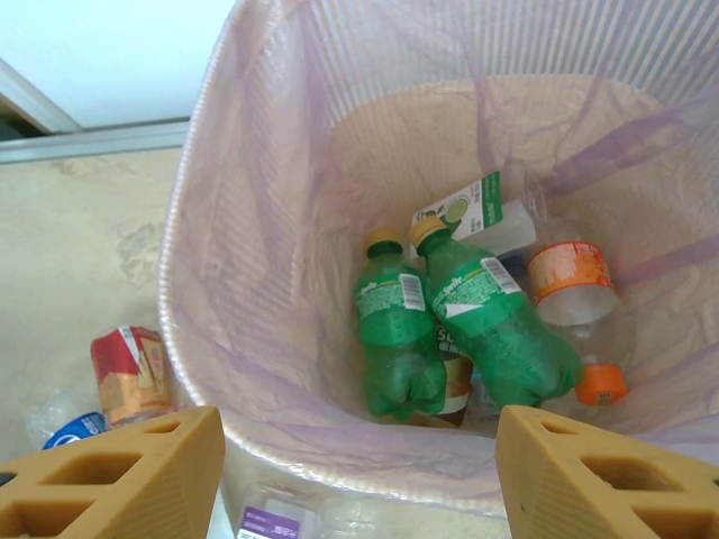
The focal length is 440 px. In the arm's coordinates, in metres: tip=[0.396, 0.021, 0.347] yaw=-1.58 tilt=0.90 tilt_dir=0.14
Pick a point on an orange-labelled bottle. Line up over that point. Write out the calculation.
Orange-labelled bottle: at (573, 281)
Spot straight below the gripper: (395, 440)
Gap right in the picture ~ 0.114 m
Gap up in the picture ~ 0.114 m
Picture right, in the arm's axes = (cos(yaw), sin(yaw)) = (cos(-1.58), sin(-1.58)) = (-0.009, -1.000)
Picture up, in the arm's axes = (-sin(yaw), cos(yaw)) = (1.000, -0.009)
Move = gap right * picture right + gap up * picture up = 0.114 * (-0.009, -1.000) + 0.114 * (1.000, -0.009) = (0.113, -0.115) m
Target = tip + move = (0.396, 0.021) + (0.113, -0.115) = (0.509, -0.094) m
Length of the move = sqrt(0.113**2 + (-0.115)**2) = 0.161 m
Lined up before the move (within 0.02 m)? 0.161 >= 0.02, so no
